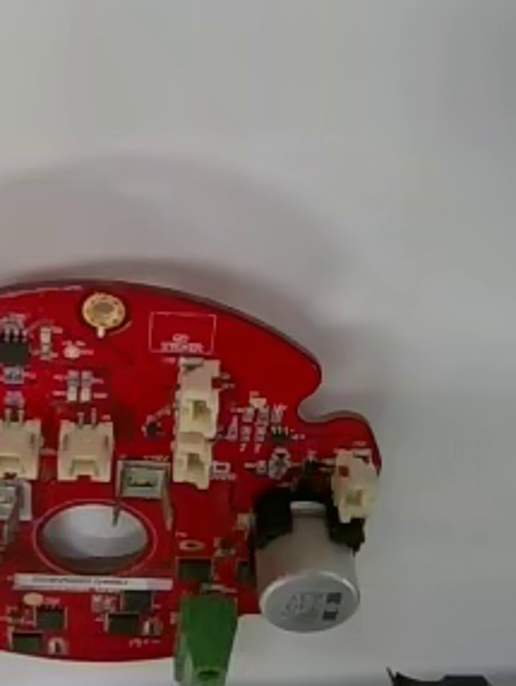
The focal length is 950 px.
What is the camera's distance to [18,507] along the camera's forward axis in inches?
6.15

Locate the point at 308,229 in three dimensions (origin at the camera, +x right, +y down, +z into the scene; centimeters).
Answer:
(0.8, -1.8, 14.7)

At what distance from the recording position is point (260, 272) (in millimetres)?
150

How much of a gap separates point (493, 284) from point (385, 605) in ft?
0.228

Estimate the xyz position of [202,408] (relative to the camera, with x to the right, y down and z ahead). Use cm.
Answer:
(-0.8, 1.0, 14.4)

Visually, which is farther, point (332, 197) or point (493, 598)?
point (493, 598)

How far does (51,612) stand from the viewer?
0.174m

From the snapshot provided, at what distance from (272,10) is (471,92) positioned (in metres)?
0.032

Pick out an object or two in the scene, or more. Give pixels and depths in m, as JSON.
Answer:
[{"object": "board", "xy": [92, 480], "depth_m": 0.151}]

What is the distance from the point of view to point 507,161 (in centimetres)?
14.5

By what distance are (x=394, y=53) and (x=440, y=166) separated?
0.063 ft

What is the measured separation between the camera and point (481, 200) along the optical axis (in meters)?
0.148

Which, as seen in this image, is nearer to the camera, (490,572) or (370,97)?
(370,97)

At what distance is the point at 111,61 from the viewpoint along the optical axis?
131 mm

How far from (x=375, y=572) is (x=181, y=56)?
0.340 feet

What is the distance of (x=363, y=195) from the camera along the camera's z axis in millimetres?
145

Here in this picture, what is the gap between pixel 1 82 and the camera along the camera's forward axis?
13.0 cm

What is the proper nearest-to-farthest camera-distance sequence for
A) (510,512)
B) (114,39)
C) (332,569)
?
(114,39), (332,569), (510,512)
